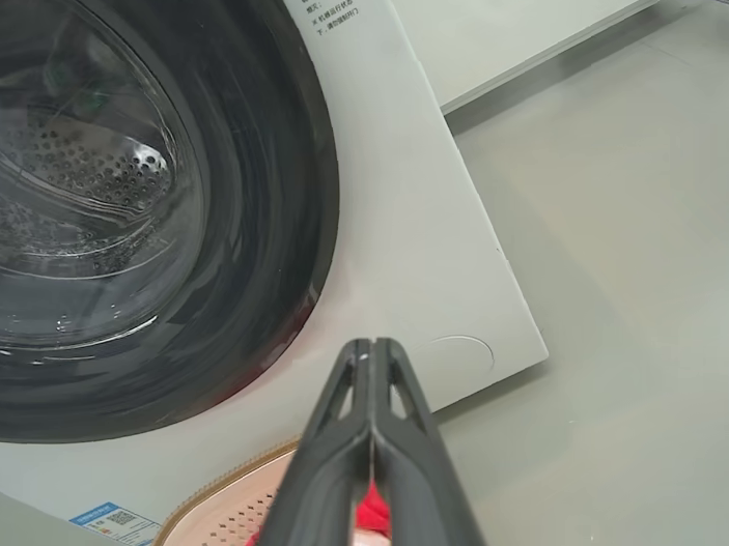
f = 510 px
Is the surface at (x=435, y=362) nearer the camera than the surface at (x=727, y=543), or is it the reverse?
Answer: the surface at (x=727, y=543)
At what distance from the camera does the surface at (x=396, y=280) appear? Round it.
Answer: 19 inches
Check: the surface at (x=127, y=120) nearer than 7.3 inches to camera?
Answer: no
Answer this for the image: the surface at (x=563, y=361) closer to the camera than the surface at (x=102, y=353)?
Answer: no
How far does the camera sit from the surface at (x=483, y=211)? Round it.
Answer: 18 inches
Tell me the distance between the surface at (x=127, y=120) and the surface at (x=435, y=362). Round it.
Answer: 14 inches
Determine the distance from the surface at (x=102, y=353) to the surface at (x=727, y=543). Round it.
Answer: 22 inches
